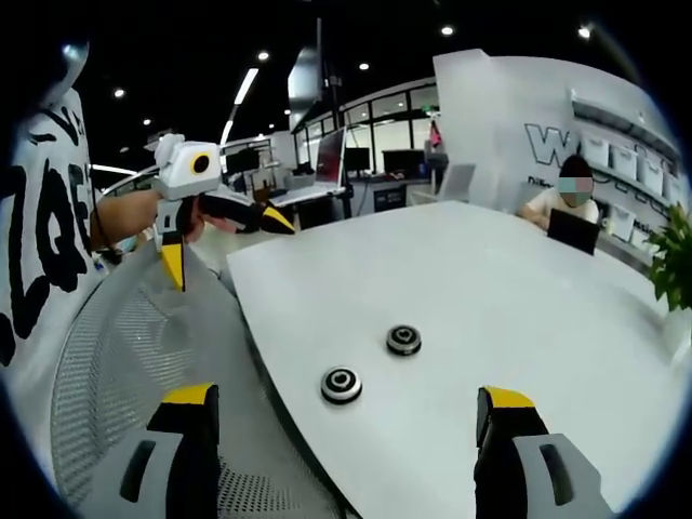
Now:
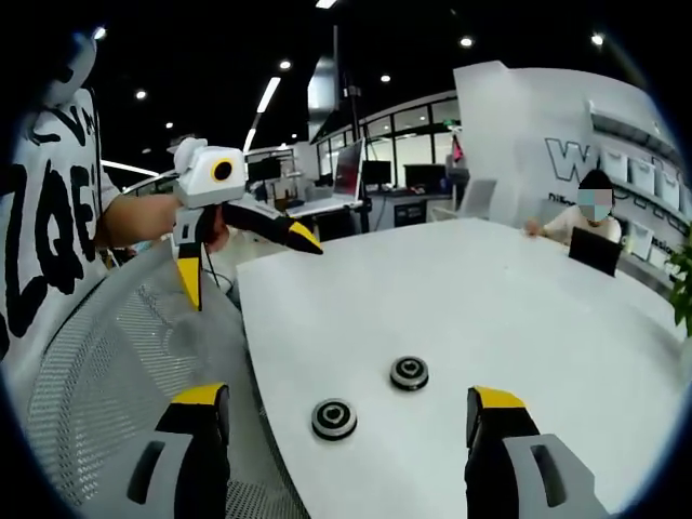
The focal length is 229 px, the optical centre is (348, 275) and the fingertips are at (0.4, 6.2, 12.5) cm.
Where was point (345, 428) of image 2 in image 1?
[353, 391]
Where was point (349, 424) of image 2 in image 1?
[356, 387]
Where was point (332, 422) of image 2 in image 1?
[340, 386]
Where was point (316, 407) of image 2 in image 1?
[324, 374]
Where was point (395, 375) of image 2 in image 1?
[391, 342]
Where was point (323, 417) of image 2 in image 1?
[332, 383]
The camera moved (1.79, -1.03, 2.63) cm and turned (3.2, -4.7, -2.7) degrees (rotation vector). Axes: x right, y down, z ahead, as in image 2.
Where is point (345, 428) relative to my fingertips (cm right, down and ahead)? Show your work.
Match in image 1: (353, 391)
Lens distortion: large, but it has little effect on this depth
Corrected for the turn = (353, 391) rotated by (-3.2, 4.7, 2.7) degrees = (366, 409)
Disparity in x = 366 − 345 = 21 px
Pixels from centre = 366 − 348 = 18 px
Depth = (focal length × move right − pixels from centre × move ahead) / disparity = (229 × 1.79 − 18 × 2.63) / 21 = (409.91 − 47.34) / 21 = 362.57 / 21 = 17.3 cm
Right of the camera ≈ -0.2 cm
Down from the camera ≈ 13.8 cm
Offset = (right, down, depth) − fingertips = (-0.2, 13.8, 17.3) − (0.4, 6.2, 12.5) = (-0.6, 7.6, 4.8) cm
Would the fingertips close on that exact spot? no
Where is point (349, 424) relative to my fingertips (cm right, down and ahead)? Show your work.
Match in image 1: (356, 387)
Lens distortion: large, but it has little effect on this depth
Corrected for the turn = (356, 387) rotated by (-3.2, 4.7, 2.7) degrees = (370, 405)
Disparity in x = 370 − 349 = 21 px
Pixels from centre = 370 − 348 = 22 px
Depth = (focal length × move right − pixels from centre × move ahead) / disparity = (229 × 1.79 − 22 × 2.63) / 21 = (409.91 − 57.86) / 21 = 352.05 / 21 = 16.8 cm
Right of the camera ≈ 0.1 cm
Down from the camera ≈ 12.9 cm
Offset = (right, down, depth) − fingertips = (0.1, 12.9, 16.8) − (0.4, 6.2, 12.5) = (-0.3, 6.7, 4.3) cm
Would the fingertips close on that exact spot? no
